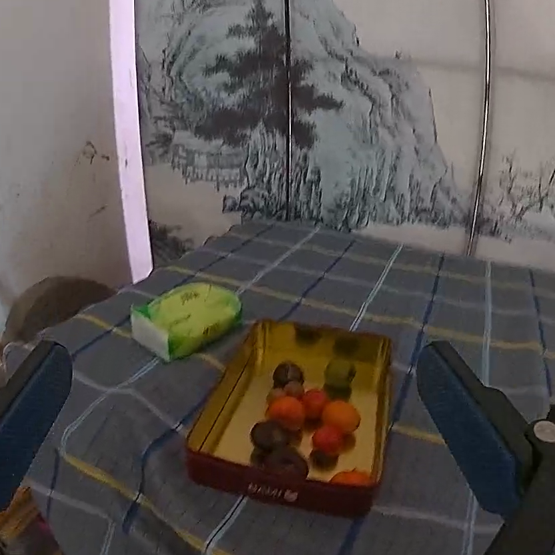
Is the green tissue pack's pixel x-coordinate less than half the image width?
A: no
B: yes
B
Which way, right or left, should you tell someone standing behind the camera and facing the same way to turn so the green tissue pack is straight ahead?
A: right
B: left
B
